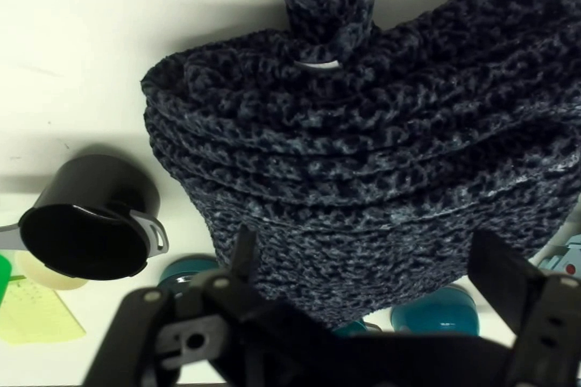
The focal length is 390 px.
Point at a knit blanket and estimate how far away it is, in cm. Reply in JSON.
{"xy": [406, 145], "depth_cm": 24.8}
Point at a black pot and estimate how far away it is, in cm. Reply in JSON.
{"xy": [91, 231], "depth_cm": 41.8}
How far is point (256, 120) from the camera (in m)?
0.257
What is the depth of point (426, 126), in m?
0.254
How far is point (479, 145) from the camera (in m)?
0.277
